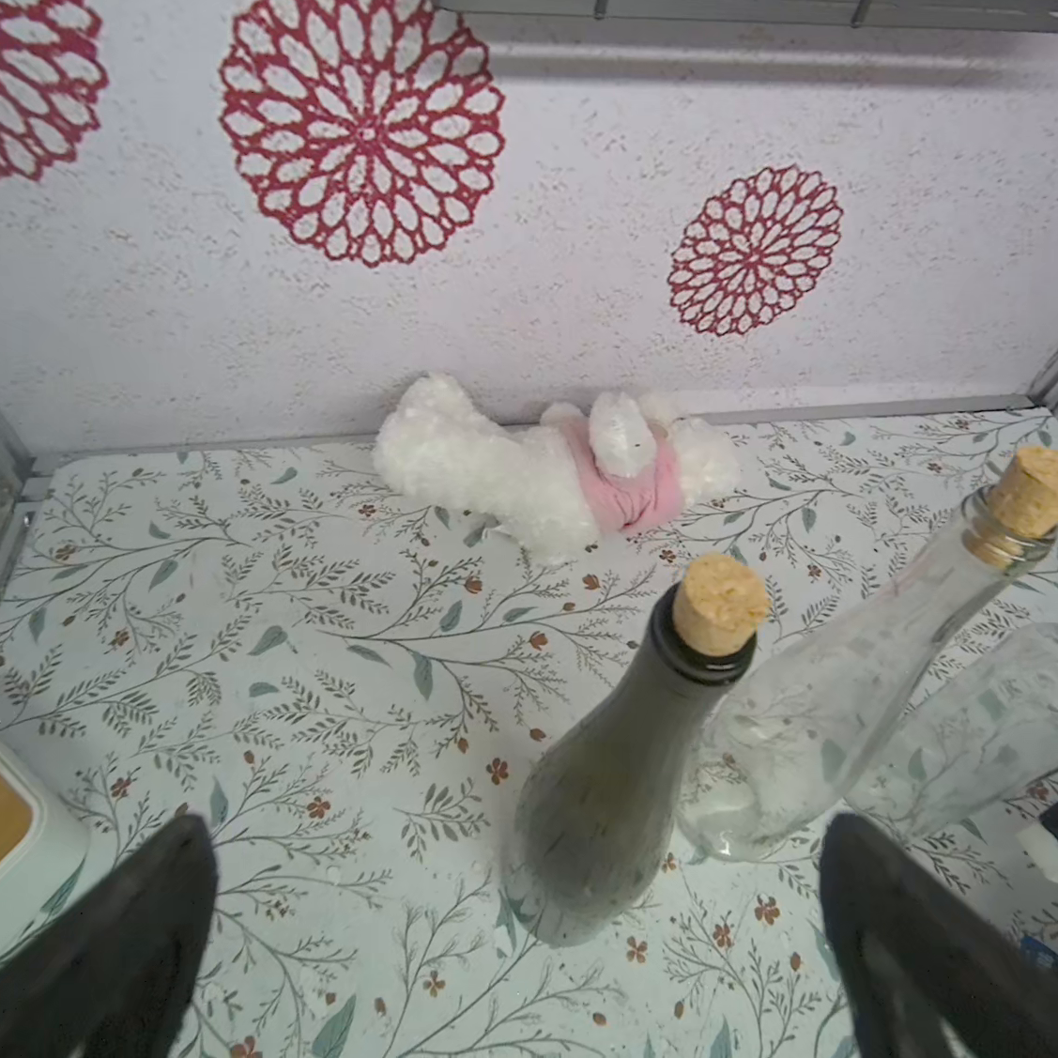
Q: distance camera the cork at x=723, y=602
No need to be exact. Say it as you would aloud.
A: Six inches.
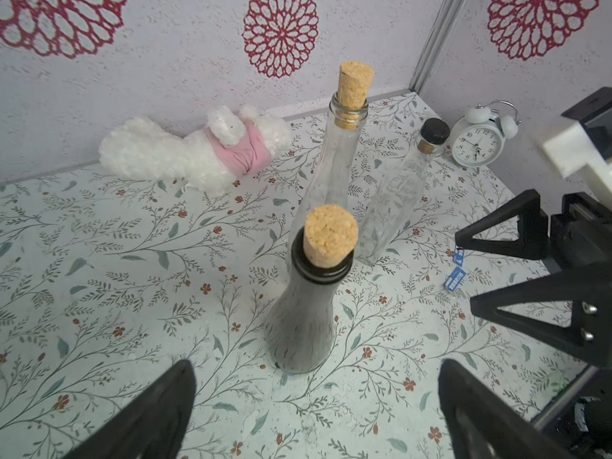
Q: distance camera the cork stopper at x=357, y=74
No need to be exact. Say it as you would aloud.
A: Six inches.
